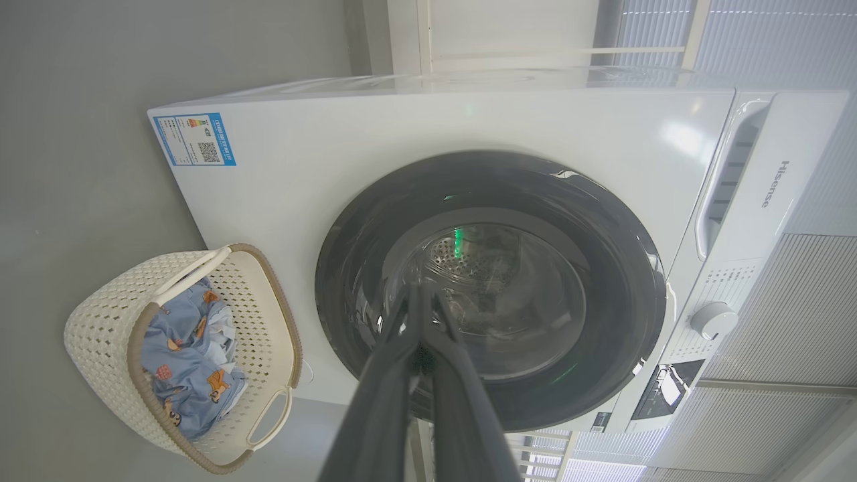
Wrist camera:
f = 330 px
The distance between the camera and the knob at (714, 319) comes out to 0.41 metres.
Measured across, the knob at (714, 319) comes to 0.05 metres.
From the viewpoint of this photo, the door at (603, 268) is 0.38 metres away.
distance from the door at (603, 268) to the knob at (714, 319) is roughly 0.18 metres
